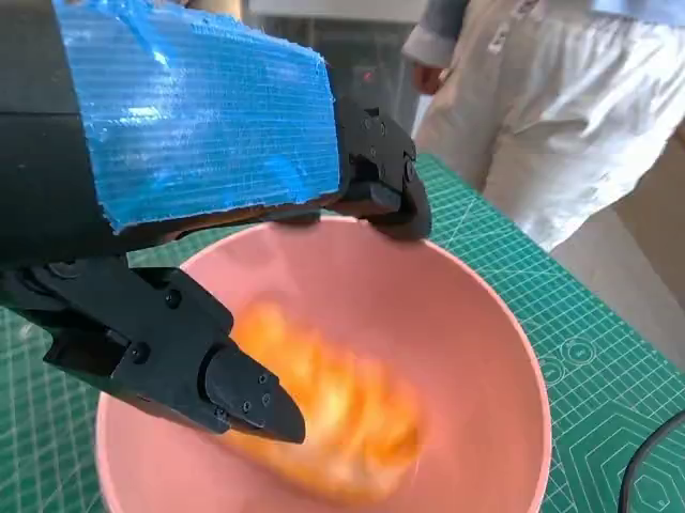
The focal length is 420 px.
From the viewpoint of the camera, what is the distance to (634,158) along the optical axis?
0.519 meters

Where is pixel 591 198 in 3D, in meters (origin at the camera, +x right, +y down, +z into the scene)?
(0.340, -0.083, 0.565)

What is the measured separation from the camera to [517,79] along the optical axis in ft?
1.724

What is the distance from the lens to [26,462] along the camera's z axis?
0.777 feet

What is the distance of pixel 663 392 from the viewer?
29.5cm

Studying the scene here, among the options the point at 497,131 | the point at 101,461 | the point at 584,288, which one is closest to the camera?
the point at 101,461

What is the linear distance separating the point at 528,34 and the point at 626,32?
99 millimetres

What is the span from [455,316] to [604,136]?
16.00 inches

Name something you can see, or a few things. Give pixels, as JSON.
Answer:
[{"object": "blurred bread", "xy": [333, 420]}]

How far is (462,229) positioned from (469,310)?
0.576 feet

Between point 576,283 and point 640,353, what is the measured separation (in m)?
0.071

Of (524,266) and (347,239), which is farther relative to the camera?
(524,266)

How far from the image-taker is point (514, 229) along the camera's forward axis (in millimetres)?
404

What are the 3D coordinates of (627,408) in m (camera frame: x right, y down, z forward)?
(0.196, 0.103, 0.285)

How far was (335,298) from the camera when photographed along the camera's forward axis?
274 mm

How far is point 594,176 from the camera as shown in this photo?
21.20 inches

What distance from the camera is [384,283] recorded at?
0.267 m

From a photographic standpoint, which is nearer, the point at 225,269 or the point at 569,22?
the point at 225,269
